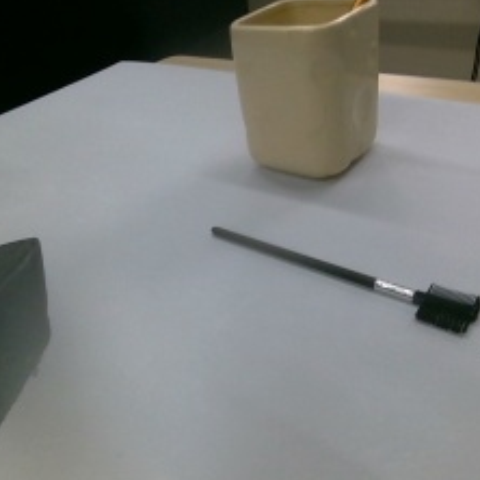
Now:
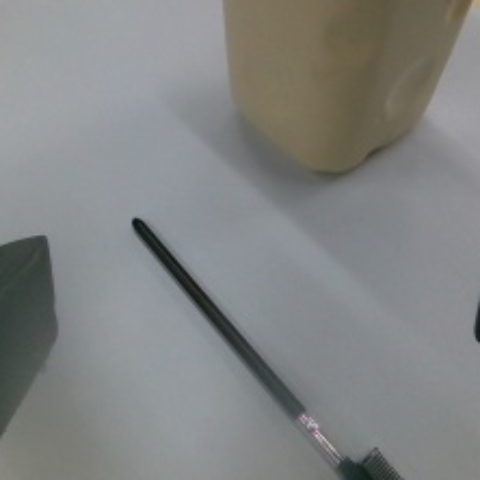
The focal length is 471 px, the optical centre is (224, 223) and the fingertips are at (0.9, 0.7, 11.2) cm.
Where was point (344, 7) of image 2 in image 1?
[318, 53]
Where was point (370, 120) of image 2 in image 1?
[347, 128]
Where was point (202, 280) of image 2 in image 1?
[273, 244]
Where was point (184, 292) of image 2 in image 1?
[265, 253]
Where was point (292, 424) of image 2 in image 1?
[369, 291]
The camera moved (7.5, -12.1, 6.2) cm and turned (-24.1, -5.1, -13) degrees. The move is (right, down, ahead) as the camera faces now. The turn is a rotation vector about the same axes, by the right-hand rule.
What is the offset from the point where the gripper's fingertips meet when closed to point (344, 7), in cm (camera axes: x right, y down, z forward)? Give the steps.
In image 1: (318, 53)
Lens distortion: small
Without the rotation = (318, 53) rotated by (24.1, 5.1, 13) degrees = (473, -195)
Shift in y = -195 - 7 = -202 px
Pixels from centre = -195 - 223 = -418 px
Depth = (focal length × move down - pixels from centre × move ahead) / shift = (471 × (-12.1) - (-418) × 6.2) / (-202) = (-5699.1 - (-2591.6)) / (-202) = -3107.5 / (-202) = 15.4 cm
Right of the camera = (x - centre x) × depth / focal length = (344 - 224) × 15.4 / 471 = 3.9 cm
Down from the camera = (y - centre y) × depth / focal length = (7 - 223) × 15.4 / 471 = -7.1 cm
From the fingertips = (right, down, depth) - fingertips = (3.9, -7.1, 15.4) - (0.9, 0.7, 11.2) = (3.0, -7.8, 4.2) cm
Would closing now pinch that exact spot? no
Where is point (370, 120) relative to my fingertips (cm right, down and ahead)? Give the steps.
In image 1: (347, 128)
Lens distortion: small
Without the rotation = (347, 128) rotated by (24.1, 5.1, 13) degrees = (470, -72)
Shift in y = -72 - 120 = -192 px
Pixels from centre = -72 - 223 = -295 px
Depth = (focal length × move down - pixels from centre × move ahead) / shift = (471 × (-12.1) - (-295) × 6.2) / (-192) = (-5699.1 - (-1829)) / (-192) = -3870.1 / (-192) = 20.2 cm
Right of the camera = (x - centre x) × depth / focal length = (370 - 224) × 20.2 / 471 = 6.3 cm
Down from the camera = (y - centre y) × depth / focal length = (120 - 223) × 20.2 / 471 = -4.4 cm
From the fingertips = (right, down, depth) - fingertips = (6.3, -4.4, 20.2) - (0.9, 0.7, 11.2) = (5.4, -5.1, 9.0) cm
Would closing now pinch that exact spot? no
